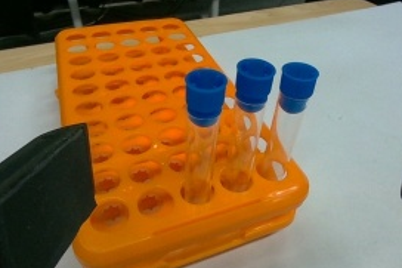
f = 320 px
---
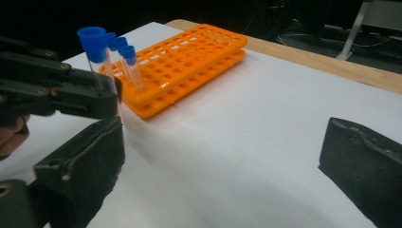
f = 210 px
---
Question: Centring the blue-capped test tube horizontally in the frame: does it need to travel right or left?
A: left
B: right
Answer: B

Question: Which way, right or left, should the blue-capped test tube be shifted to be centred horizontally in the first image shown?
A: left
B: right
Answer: A

